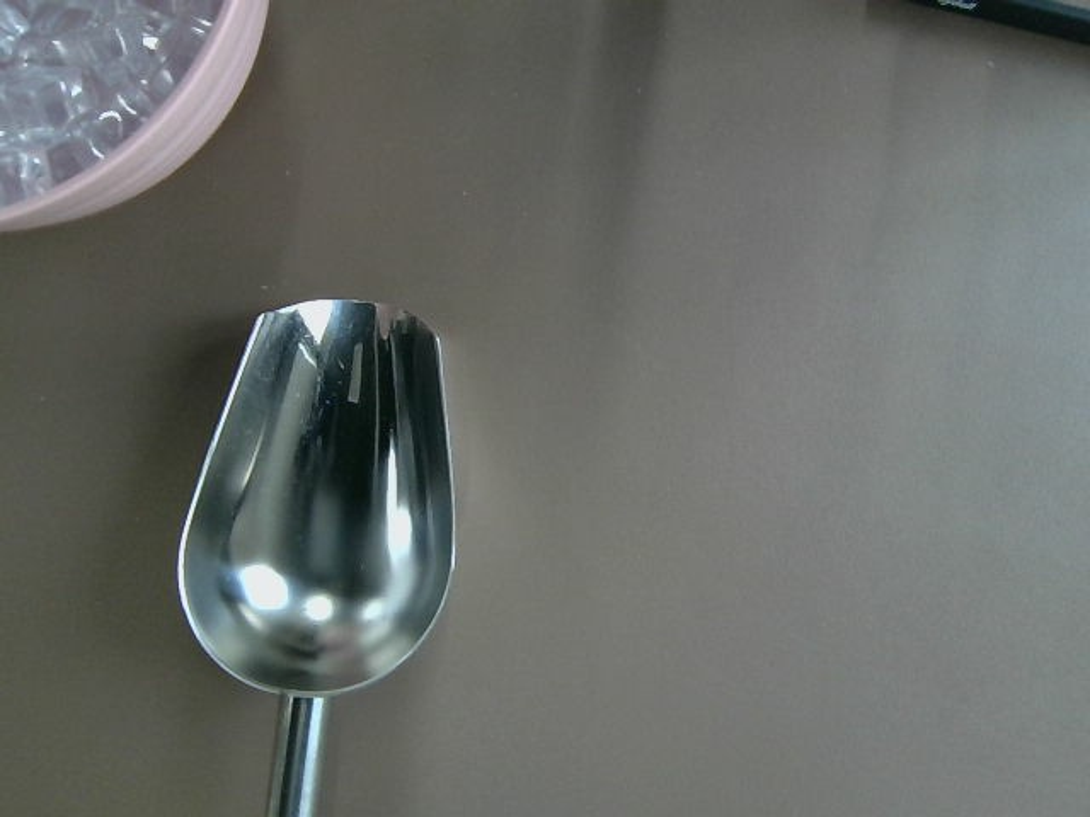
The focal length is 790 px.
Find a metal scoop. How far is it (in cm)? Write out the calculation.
Position in the image: (315, 560)
Endpoints: (188, 520), (445, 595)
Size in the image = sqrt((445 - 188)^2 + (595 - 520)^2) = 268 px
Actual size ≈ 9.6 cm
Depth = focal length * actual size / size in the image = 790 * 9.6 / 268 = 28.3 cm
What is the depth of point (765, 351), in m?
0.328
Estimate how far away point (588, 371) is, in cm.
32.5
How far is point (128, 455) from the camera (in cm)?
31.9
